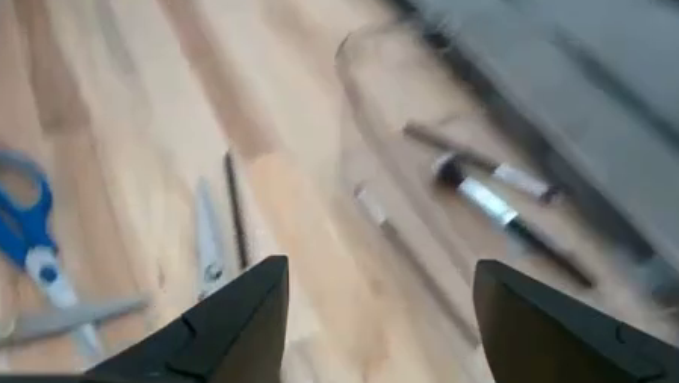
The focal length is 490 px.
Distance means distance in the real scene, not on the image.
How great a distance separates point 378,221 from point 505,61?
0.241 metres

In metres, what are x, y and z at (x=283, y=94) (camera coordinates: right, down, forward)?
(-0.050, -0.086, 0.438)

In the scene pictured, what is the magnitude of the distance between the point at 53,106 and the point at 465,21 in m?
0.408

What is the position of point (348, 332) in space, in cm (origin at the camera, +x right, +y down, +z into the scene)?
(0.6, 9.0, 31.7)

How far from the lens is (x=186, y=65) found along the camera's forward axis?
44.8 centimetres

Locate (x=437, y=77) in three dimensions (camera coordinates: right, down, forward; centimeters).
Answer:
(9.3, -10.8, 47.0)

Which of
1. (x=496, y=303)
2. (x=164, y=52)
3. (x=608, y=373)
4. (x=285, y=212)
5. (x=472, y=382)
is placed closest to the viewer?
(x=608, y=373)

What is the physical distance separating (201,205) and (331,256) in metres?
0.101

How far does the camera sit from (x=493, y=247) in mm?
363

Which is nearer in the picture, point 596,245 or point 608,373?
point 608,373

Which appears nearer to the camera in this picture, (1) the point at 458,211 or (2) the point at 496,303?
(2) the point at 496,303

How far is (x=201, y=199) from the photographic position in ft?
1.180

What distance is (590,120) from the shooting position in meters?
0.471

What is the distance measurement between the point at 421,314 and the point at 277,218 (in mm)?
121

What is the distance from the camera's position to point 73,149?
380mm

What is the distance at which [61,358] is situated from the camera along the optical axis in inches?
11.29

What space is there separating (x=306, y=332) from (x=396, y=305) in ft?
0.209

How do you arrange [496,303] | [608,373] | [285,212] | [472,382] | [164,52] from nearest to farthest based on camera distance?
[608,373] < [496,303] < [472,382] < [285,212] < [164,52]

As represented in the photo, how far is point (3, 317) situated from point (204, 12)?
333 millimetres

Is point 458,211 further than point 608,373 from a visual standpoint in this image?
Yes

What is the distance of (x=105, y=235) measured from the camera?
337 mm

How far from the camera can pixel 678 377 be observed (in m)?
0.057

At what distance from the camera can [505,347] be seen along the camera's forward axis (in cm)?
8.9
